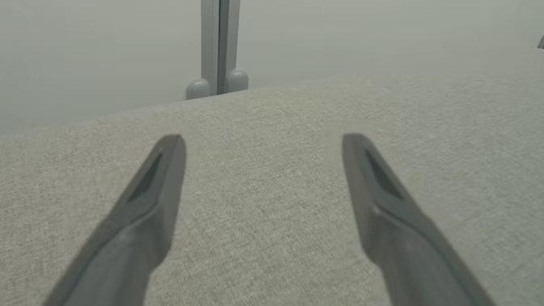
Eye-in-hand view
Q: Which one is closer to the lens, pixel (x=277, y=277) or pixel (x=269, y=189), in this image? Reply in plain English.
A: Looks like pixel (x=277, y=277).
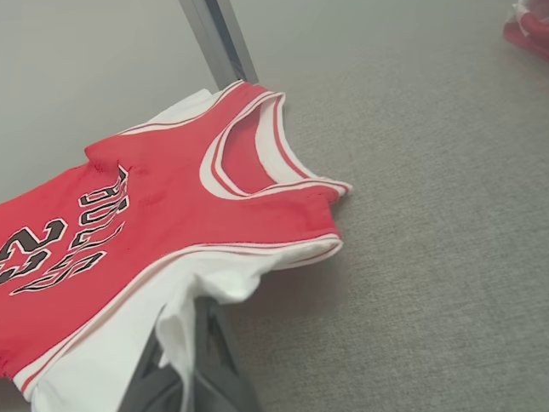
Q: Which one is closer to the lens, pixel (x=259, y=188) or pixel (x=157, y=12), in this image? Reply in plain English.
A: Looks like pixel (x=259, y=188).
